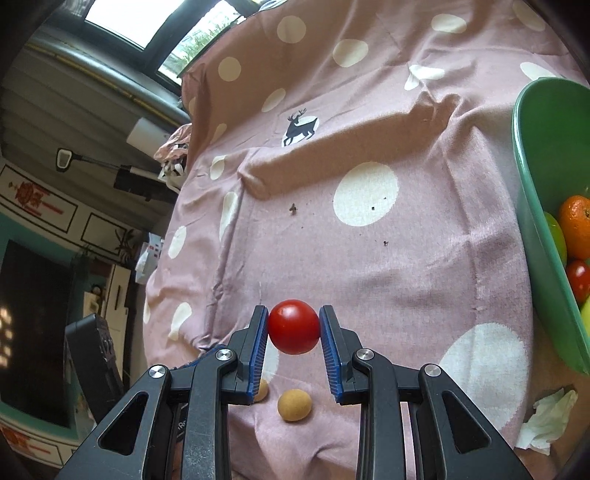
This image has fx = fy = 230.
What is the distance between the spot at pixel (249, 93) and the spot at pixel (347, 345), measured point to point in cm? A rough figure will do.
=> Close to 56 centimeters.
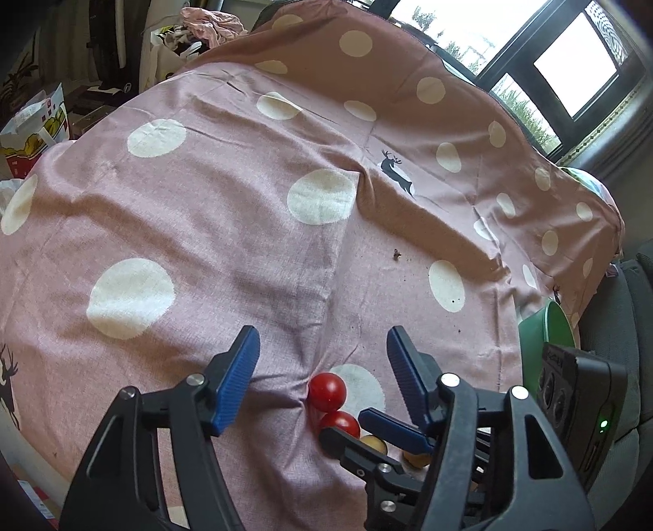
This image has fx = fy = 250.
What is the distance between the spot at pixel (152, 215) and the spot at pixel (485, 321), measured point to point in cm? A rough figure will do.
=> Close to 38 centimeters.
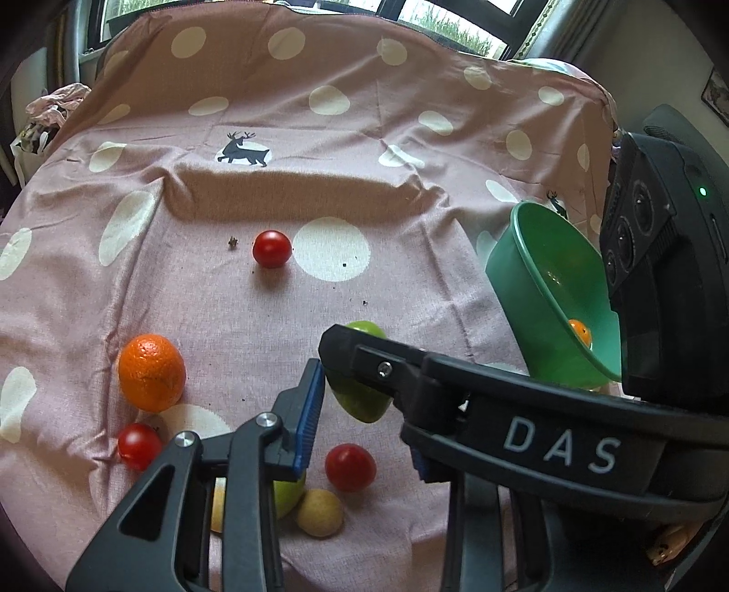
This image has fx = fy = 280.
What is the distance between the spot at pixel (362, 477) and the spot at pixel (510, 356), measured point to point in cm? A rough figure will do.
=> Close to 13 centimeters.
